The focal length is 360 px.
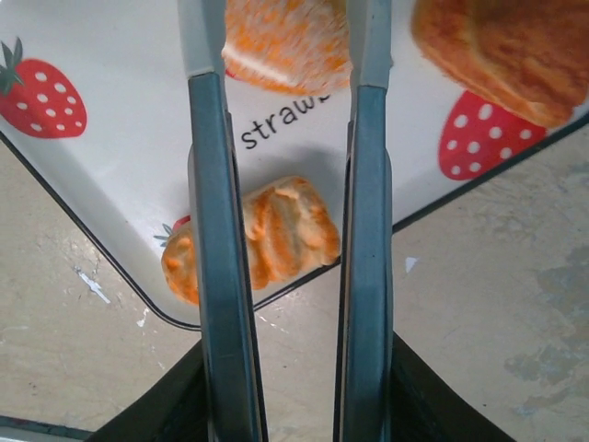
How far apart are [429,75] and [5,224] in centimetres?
31.0

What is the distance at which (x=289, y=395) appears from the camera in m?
0.315

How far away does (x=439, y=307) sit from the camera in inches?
11.36

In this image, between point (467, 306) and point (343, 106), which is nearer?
point (343, 106)

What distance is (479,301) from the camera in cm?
28.8

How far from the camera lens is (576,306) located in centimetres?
29.1

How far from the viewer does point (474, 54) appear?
0.196 m

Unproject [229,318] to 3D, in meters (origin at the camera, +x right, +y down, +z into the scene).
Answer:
(-0.013, 0.020, 0.073)

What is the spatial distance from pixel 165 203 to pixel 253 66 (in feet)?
0.362

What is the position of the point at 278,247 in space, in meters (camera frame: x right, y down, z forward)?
(-0.009, 0.017, 0.213)

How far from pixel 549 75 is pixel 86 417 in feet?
1.415

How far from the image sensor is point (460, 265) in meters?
0.277

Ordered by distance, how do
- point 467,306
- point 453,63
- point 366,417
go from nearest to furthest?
1. point 366,417
2. point 453,63
3. point 467,306

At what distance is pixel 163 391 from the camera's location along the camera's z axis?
0.219 feet

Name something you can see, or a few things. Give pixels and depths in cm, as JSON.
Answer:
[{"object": "orange pastry", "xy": [285, 37], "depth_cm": 19.6}]

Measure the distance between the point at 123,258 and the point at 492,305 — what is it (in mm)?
288

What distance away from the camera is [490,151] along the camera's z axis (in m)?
0.242

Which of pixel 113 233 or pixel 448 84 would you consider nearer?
pixel 448 84
